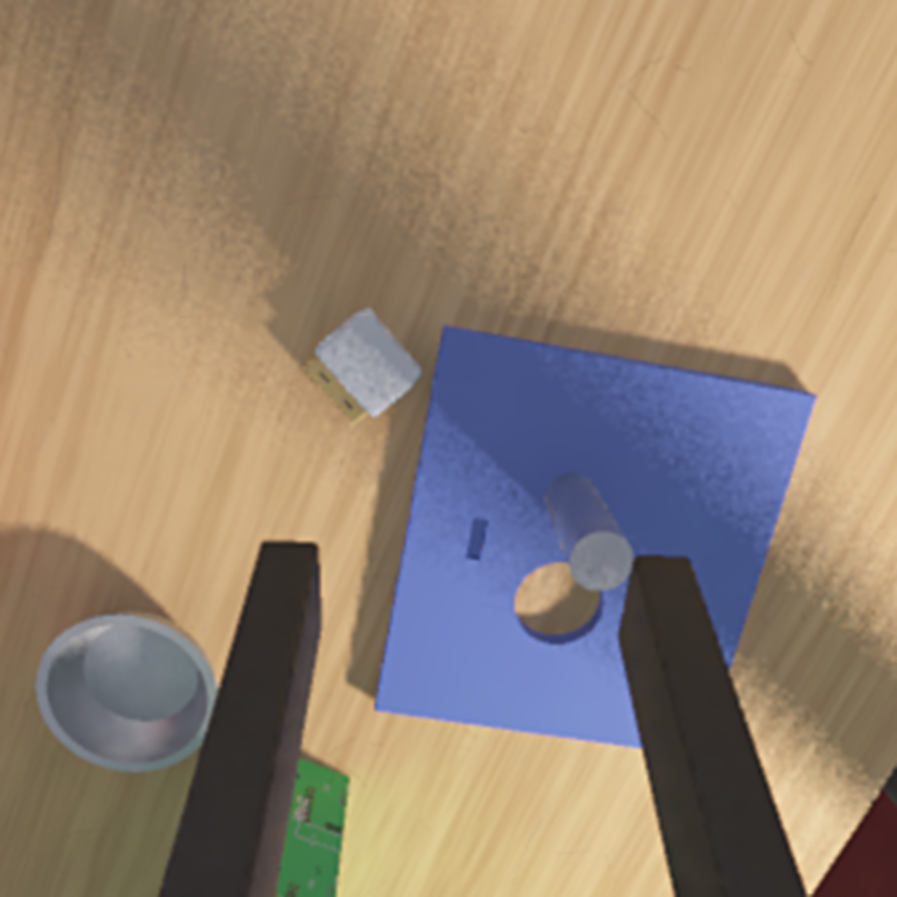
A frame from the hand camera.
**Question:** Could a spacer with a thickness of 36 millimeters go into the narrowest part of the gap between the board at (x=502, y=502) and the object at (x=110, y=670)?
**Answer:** Yep.

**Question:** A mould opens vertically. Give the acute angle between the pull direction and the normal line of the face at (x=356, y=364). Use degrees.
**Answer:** 0 deg.

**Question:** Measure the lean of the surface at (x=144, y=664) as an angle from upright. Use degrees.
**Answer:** 90 deg.

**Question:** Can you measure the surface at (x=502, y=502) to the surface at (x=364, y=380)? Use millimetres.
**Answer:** 68 millimeters.

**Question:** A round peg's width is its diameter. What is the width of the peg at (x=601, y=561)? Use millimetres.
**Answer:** 20 millimeters.

